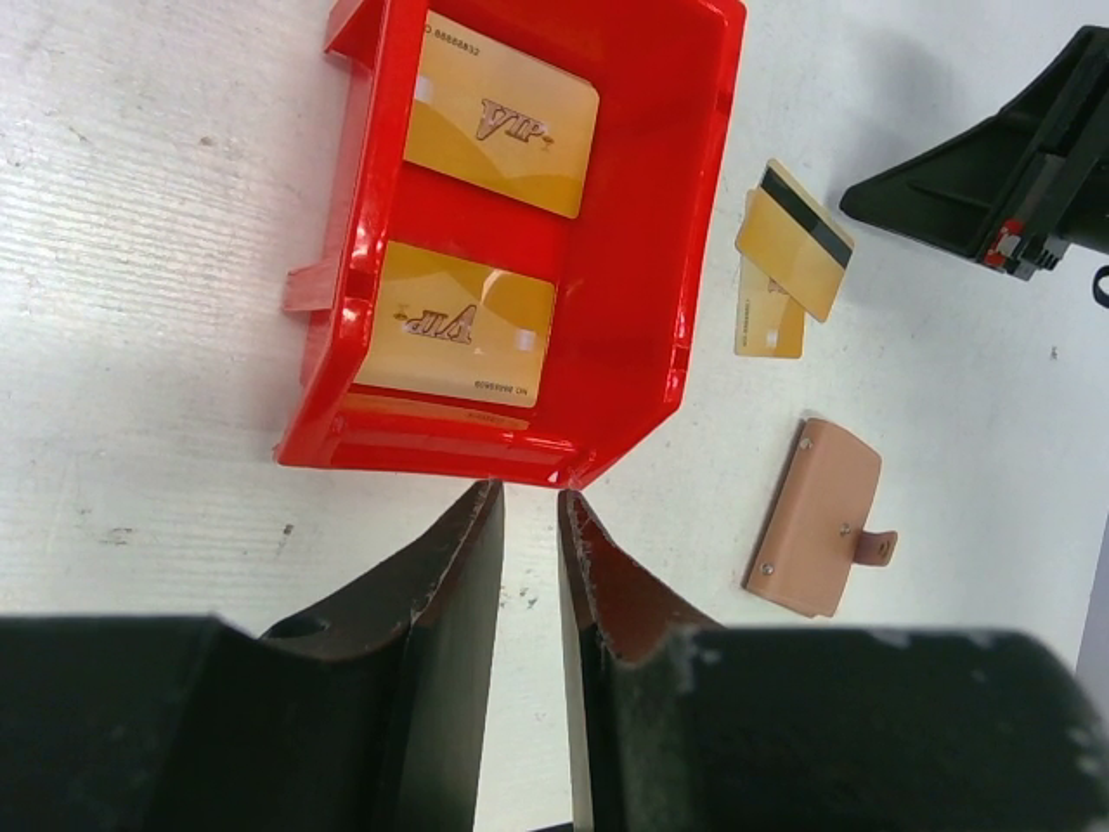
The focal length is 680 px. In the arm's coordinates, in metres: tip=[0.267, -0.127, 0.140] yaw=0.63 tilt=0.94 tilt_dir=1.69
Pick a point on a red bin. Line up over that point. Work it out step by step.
Red bin: pixel (661, 59)
Where the gripper would land: (389, 452)
Error right in the image ≈ 0.100 m
Error up in the image ≈ 0.141 m
Image right, in the arm's axes = (cos(yaw), sin(yaw)) = (cos(0.63), sin(0.63)) = (0.808, 0.589)
Image up, in the arm's axes = (-sin(yaw), cos(yaw)) = (-0.589, 0.808)
Move = error right · image right + error up · image up = 0.100 · (0.808, 0.589) + 0.141 · (-0.589, 0.808) = (-0.002, 0.173) m
Target = tip + move = (0.267, -0.127) + (-0.002, 0.173) = (0.265, 0.046) m
Length of the move = √((-0.002)² + 0.173²) = 0.173 m
Lined up before moving (within 0.02 m)? 0.173 ≥ 0.02, so no
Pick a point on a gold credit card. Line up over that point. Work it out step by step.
Gold credit card: pixel (503, 122)
Where the gripper would land: (389, 452)
Error right in the image ≈ 0.055 m
Error up in the image ≈ 0.121 m
Image right, in the arm's axes = (cos(yaw), sin(yaw)) = (cos(0.63), sin(0.63)) = (0.808, 0.589)
Image up, in the arm's axes = (-sin(yaw), cos(yaw)) = (-0.589, 0.808)
Move = error right · image right + error up · image up = 0.055 · (0.808, 0.589) + 0.121 · (-0.589, 0.808) = (-0.027, 0.130) m
Target = tip + move = (0.267, -0.127) + (-0.027, 0.130) = (0.240, 0.003) m
Length of the move = √((-0.027)² + 0.130²) = 0.133 m
Lined up before moving (within 0.02 m)? 0.133 ≥ 0.02, so no
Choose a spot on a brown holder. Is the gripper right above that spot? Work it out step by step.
Brown holder: pixel (815, 541)
Where the gripper would land: (389, 452)
Error right in the image ≈ 0.259 m
Error up in the image ≈ -0.074 m
Image right, in the arm's axes = (cos(yaw), sin(yaw)) = (cos(0.63), sin(0.63)) = (0.808, 0.589)
Image up, in the arm's axes = (-sin(yaw), cos(yaw)) = (-0.589, 0.808)
Move = error right · image right + error up · image up = 0.259 · (0.808, 0.589) + (-0.074) · (-0.589, 0.808) = (0.253, 0.093) m
Target = tip + move = (0.267, -0.127) + (0.253, 0.093) = (0.520, -0.034) m
Length of the move = √(0.253² + 0.093²) = 0.270 m
Lined up (within 0.02 m)? 0.270 ≥ 0.02, so no
